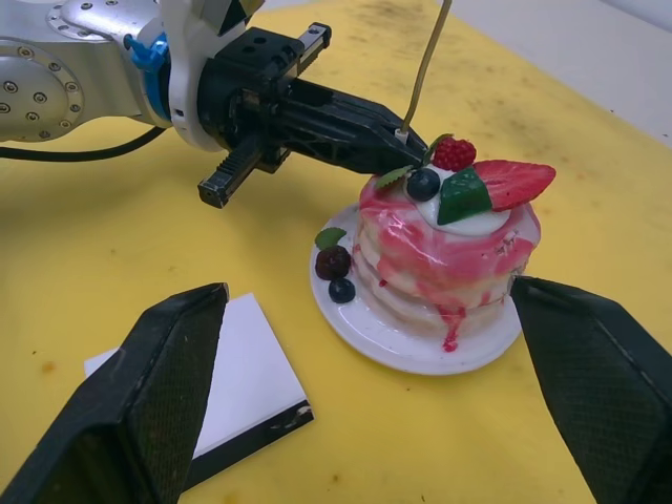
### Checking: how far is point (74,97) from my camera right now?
0.209 metres.

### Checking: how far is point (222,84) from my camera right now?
0.190 metres.

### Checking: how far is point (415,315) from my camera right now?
0.193 metres.

